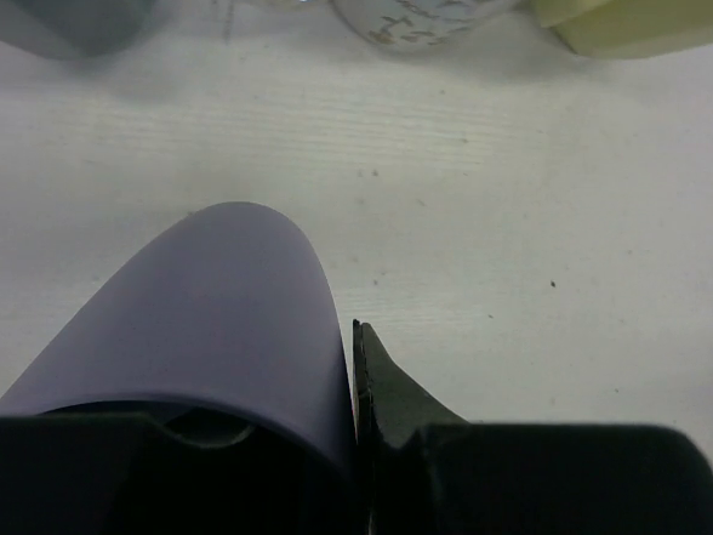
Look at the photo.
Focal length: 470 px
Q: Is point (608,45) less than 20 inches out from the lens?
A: yep
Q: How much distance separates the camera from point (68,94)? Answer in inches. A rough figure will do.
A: approx. 8 inches
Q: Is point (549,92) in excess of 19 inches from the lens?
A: nope
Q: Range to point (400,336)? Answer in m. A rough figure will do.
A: approx. 0.27 meters
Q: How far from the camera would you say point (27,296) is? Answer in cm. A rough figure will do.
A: approx. 22 centimeters
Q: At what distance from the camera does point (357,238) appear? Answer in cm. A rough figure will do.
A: approx. 25 centimeters
